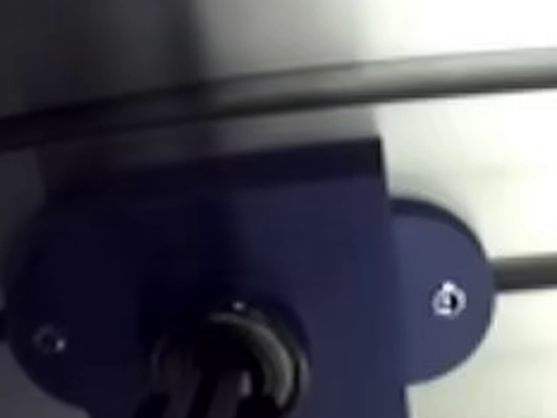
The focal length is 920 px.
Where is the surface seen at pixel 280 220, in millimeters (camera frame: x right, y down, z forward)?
(1, 2, 188)

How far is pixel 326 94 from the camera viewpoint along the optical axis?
0.206 m

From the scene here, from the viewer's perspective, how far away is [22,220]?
0.218 metres

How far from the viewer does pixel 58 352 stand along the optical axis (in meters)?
0.220

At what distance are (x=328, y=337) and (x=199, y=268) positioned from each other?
32mm

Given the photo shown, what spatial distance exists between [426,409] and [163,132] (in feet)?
0.318

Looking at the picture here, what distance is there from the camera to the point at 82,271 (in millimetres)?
195

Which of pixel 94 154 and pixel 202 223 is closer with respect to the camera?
pixel 202 223

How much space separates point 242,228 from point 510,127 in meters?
0.064

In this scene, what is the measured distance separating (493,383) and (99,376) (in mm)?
98

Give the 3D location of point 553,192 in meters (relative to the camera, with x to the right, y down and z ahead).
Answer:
(0.063, -0.004, 0.205)

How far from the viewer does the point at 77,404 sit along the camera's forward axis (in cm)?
22.4

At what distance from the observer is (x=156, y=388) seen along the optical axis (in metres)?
0.192

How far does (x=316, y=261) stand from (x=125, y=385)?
5.3 cm

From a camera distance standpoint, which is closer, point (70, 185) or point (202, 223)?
point (202, 223)

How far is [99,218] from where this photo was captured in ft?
0.625

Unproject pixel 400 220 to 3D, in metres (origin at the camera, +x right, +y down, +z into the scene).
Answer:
(0.027, 0.003, 0.202)

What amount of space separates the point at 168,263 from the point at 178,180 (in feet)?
0.060

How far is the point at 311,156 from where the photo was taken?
0.198m

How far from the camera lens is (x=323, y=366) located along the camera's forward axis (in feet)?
0.653
